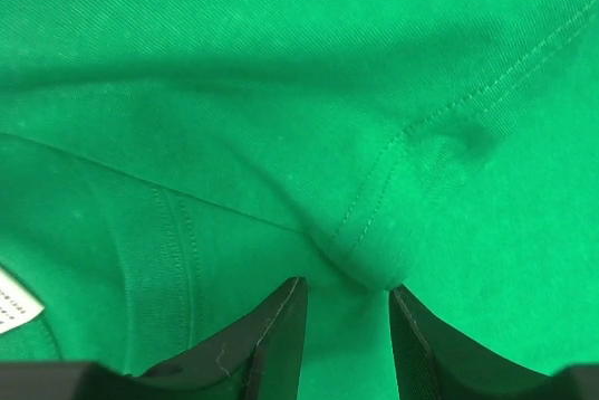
Which vertical edge of the picture, right or left, is furthest from the small white sewn-in label seen at 20,306? Answer in JSON.
Answer: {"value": "right"}
Which side of the small white sewn-in label seen at 20,306 would you tap to send it away from the middle of the picture, right or left? Answer in JSON.
Answer: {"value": "right"}
